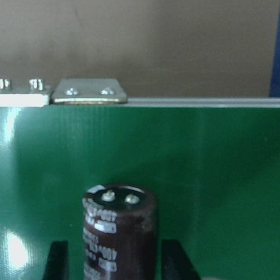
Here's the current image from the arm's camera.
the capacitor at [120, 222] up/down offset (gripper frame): Up 0.027 metres.
